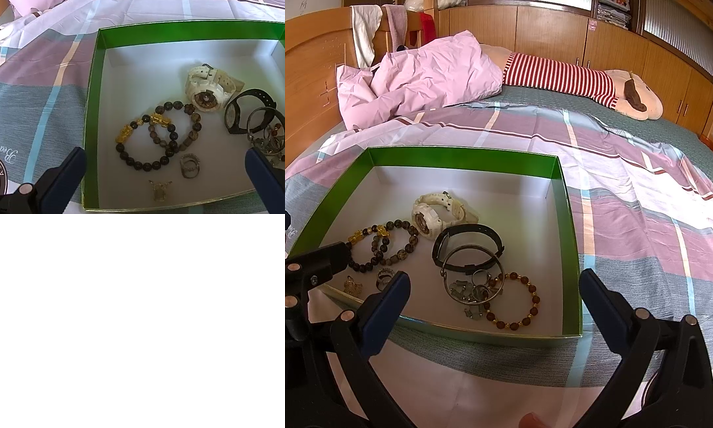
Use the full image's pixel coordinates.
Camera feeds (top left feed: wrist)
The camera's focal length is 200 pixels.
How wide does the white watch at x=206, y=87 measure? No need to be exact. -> 56 millimeters.
